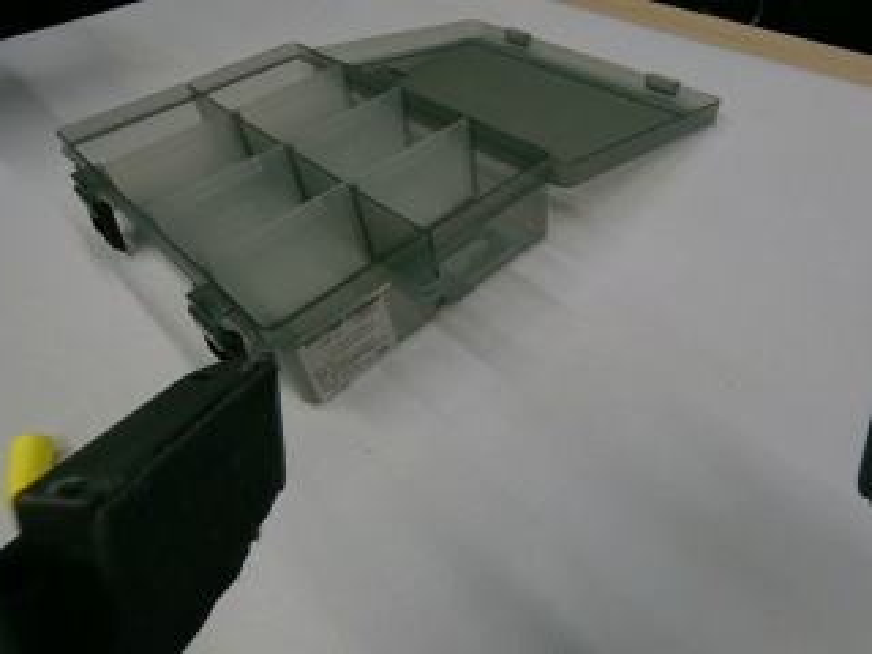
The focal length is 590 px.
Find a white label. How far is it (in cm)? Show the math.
Location: (352, 344)
Edges: (308, 376), (387, 319)
Span in the image = sqrt((387 - 308)^2 + (376 - 319)^2) = 97 px
Real span ≈ 3.3 cm
Distance = focal length * real span / span in the image = 590 * 3.3 / 97 = 20.1 cm
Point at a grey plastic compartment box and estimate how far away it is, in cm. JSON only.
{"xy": [331, 175], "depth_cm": 24.2}
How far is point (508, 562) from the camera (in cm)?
17.0
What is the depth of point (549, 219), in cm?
27.7
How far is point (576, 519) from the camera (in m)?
0.177
